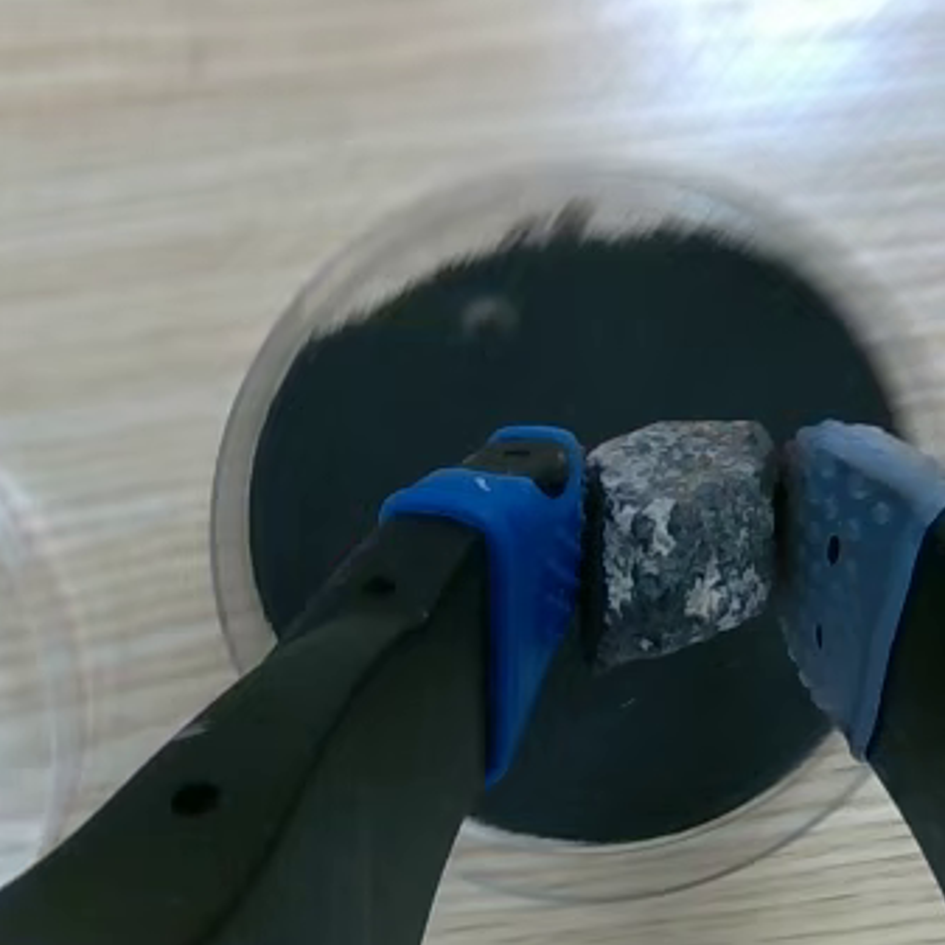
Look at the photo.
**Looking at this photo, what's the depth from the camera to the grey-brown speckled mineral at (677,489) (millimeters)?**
139

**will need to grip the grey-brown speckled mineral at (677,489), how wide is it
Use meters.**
0.024

